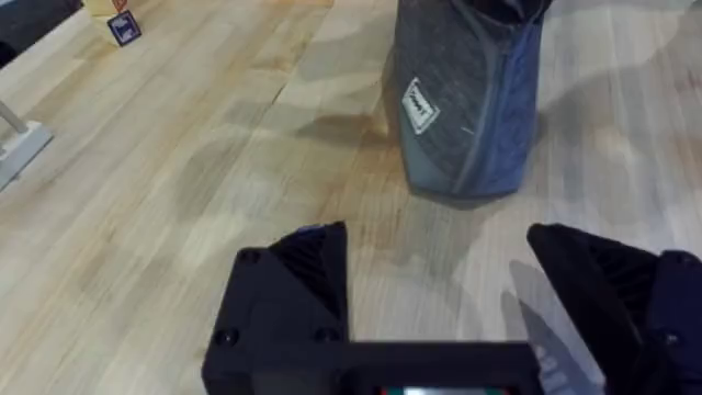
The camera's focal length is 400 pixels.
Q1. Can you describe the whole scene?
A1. Two black gripper fingers reach in from the bottom of the view over a pale wood-grain surface. A grey and blue fabric pouch with a small whitish tag stands beyond them, casting soft shadows. Toward the left edge are a small block and part of a pale object.

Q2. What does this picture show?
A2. A dark gripper is open above a light wooden surface, with a grey and blue fabric bag standing just beyond it.

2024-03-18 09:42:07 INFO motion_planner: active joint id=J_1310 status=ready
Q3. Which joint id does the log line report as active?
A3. J_1310

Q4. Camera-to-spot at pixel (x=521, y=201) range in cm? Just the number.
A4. 26.8

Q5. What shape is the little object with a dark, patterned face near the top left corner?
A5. A cube

